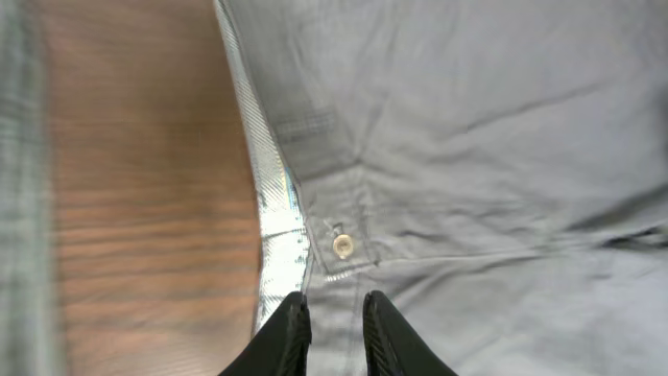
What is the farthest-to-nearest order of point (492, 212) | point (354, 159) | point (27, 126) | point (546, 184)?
point (546, 184) > point (492, 212) > point (354, 159) > point (27, 126)

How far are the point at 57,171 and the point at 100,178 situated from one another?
0.022 metres

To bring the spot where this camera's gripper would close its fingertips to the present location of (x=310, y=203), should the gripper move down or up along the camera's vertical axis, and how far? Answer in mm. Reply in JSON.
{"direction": "up", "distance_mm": 23}

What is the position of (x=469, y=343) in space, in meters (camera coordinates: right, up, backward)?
(0.100, -0.118, -0.257)

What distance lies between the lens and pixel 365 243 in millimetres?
247

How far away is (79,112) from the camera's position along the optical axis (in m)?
0.207

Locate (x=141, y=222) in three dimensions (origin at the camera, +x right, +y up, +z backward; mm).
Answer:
(-120, -21, -207)

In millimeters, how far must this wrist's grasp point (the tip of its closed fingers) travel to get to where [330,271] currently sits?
142

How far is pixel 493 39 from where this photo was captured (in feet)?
1.070

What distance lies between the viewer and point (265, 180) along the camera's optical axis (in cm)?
23.3

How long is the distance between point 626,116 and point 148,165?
465 mm

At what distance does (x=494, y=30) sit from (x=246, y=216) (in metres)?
0.293

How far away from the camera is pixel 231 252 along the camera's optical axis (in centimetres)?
22.0

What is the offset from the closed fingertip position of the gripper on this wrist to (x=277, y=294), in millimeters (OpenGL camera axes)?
(-39, -36, -127)

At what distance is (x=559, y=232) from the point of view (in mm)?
306

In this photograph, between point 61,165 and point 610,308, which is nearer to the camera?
point 61,165

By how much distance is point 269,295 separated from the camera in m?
0.221

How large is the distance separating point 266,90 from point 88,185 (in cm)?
12.9

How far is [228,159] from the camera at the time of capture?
0.230m

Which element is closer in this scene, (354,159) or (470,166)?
(354,159)

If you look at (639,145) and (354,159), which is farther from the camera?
(639,145)

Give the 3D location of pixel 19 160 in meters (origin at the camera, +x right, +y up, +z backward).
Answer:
(-0.172, 0.015, -0.182)

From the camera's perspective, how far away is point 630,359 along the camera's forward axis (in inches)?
11.98

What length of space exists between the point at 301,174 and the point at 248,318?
0.331ft

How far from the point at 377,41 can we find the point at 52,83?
23.0 centimetres

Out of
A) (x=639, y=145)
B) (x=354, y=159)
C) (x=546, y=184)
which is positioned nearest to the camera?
(x=354, y=159)

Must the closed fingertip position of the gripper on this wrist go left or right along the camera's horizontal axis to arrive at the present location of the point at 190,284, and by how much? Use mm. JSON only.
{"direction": "left", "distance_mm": 90}
